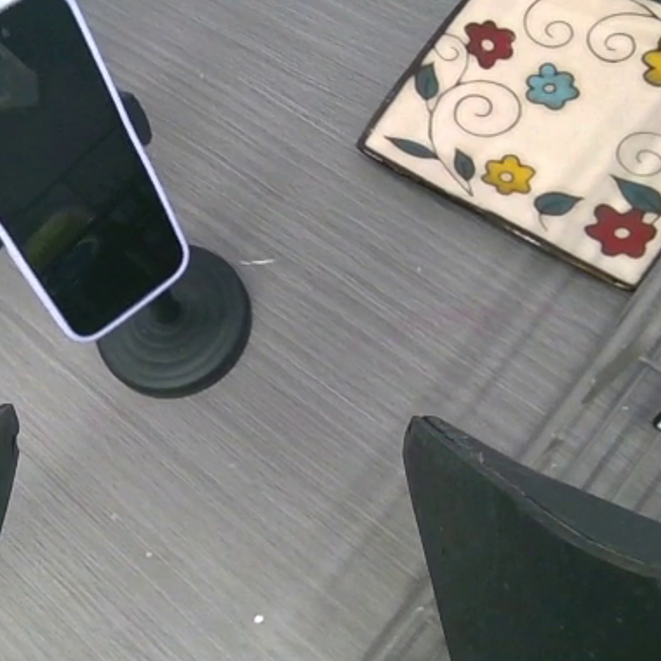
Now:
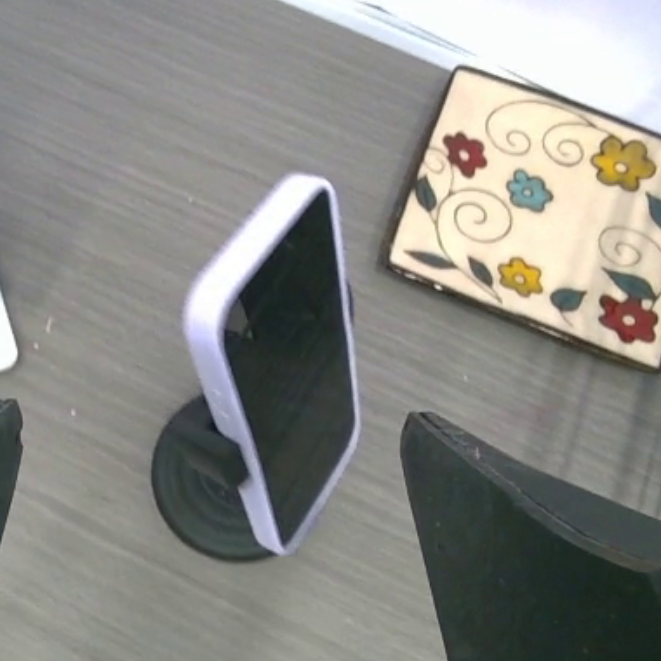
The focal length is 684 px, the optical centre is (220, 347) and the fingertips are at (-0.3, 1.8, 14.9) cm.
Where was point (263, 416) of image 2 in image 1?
[6, 193]
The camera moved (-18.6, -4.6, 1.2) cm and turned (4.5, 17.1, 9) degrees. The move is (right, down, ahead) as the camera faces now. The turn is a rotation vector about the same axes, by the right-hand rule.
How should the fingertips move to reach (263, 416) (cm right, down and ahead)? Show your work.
Match in image 1: (6, 193)
Lens distortion: small
Corrected for the turn = (6, 193) rotated by (-4.5, -17.1, -9) degrees = (-266, 287)
Disparity in x = -266 - 263 = -529 px
Pixels from centre = -266 - 220 = -486 px
Depth = (focal length * move right - pixels from centre * move ahead) / disparity = (684 * (-18.6) - (-486) * 1.2) / (-529) = (-12722.4 - (-583.2)) / (-529) = -12139.2 / (-529) = 22.9 cm
Right of the camera = (x - centre x) * depth / focal length = (263 - 220) * 22.9 / 684 = 1.4 cm
Down from the camera = (y - centre y) * depth / focal length = (416 - 347) * 22.9 / 684 = 2.3 cm
From the fingertips = (right, down, depth) - fingertips = (1.4, 2.3, 22.9) - (-0.3, 1.8, 14.9) = (1.7, 0.5, 8.0) cm
Between the fingers? no
